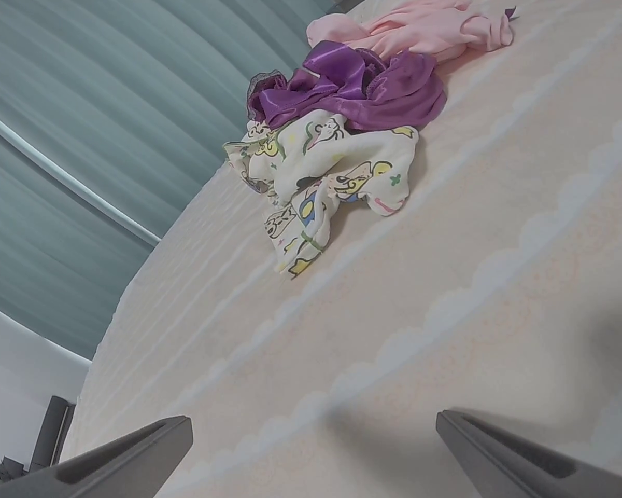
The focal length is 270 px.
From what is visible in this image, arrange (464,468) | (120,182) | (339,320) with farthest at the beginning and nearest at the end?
(120,182) → (339,320) → (464,468)

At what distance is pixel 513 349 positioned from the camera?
83mm

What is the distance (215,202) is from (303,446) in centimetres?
64.4

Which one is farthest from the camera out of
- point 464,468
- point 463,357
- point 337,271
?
point 337,271

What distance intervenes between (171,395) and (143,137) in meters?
1.482

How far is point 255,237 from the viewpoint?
31.9cm

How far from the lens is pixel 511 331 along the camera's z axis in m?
0.087

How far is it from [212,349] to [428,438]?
21.0 cm

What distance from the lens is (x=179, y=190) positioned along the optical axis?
57.51 inches

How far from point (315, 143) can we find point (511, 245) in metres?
0.153

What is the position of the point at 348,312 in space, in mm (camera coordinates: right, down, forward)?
(22, 36, 152)

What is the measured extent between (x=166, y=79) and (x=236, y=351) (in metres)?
1.507

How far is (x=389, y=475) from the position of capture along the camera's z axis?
0.269 feet

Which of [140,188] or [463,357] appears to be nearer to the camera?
[463,357]

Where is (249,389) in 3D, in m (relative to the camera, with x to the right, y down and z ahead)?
(-0.043, 0.097, 0.168)

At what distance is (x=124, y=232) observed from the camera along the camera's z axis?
4.872 ft

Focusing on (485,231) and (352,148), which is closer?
(485,231)

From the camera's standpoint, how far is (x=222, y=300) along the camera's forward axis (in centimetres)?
28.3

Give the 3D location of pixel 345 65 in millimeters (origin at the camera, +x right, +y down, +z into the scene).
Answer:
(32, -170, 225)

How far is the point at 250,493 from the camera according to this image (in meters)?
0.113

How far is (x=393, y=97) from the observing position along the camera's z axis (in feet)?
0.665

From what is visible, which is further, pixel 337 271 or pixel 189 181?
pixel 189 181

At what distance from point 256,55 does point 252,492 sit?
1.596m
